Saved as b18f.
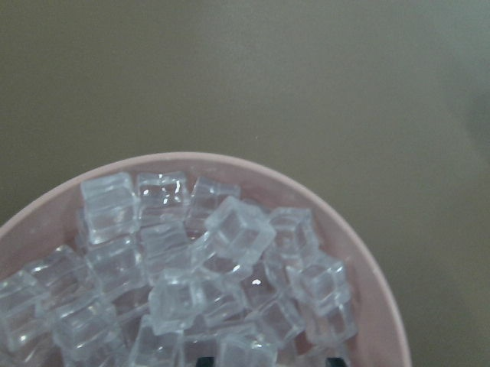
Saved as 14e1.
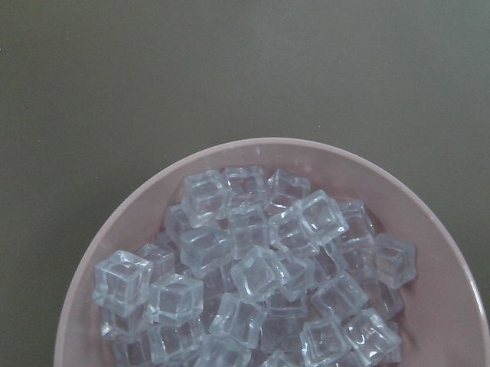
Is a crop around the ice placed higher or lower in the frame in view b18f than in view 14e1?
higher
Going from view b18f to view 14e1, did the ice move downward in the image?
yes
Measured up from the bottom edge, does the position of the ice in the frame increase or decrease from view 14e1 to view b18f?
increase
